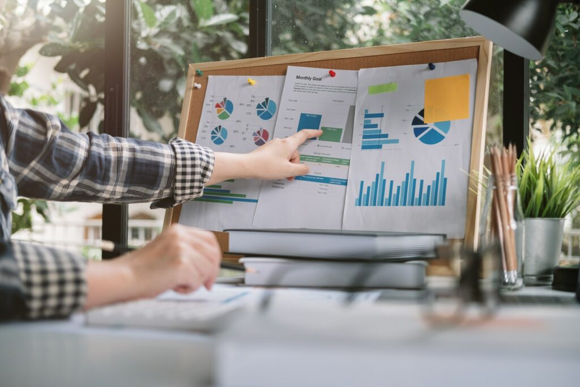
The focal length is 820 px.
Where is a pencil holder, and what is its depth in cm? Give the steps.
Position in the image: (504, 226)
Opposite edges: (498, 175), (512, 289)
Size in pixels = √((512 - 498)² + (289 - 175)²) = 115 px
True size ≈ 14.3 cm
Distance = focal length · true size / size in pixels = 820 · 14.3 / 115 = 102.0 cm
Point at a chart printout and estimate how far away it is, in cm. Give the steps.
Position in the image: (412, 149)
Opposite edges: (396, 230), (426, 64)
Size in pixels = √((426 - 396)² + (230 - 64)²) = 169 px
True size ≈ 26.5 cm
Distance = focal length · true size / size in pixels = 820 · 26.5 / 169 = 128.6 cm
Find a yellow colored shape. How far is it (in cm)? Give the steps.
Position in the image: (447, 98)
Opposite edges: (425, 122), (468, 74)
Size in pixels = √((468 - 425)² + (122 - 74)²) = 64 px
True size ≈ 10.2 cm
Distance = focal length · true size / size in pixels = 820 · 10.2 / 64 = 130.7 cm
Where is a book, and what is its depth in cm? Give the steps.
Position in the image: (334, 244)
Opposite edges: (230, 242), (443, 242)
Size in pixels = 443 - 230 = 213 px
True size ≈ 27.2 cm
Distance = focal length · true size / size in pixels = 820 · 27.2 / 213 = 104.7 cm
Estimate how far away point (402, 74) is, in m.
1.341
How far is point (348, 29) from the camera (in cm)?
169.5
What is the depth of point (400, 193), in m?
1.279
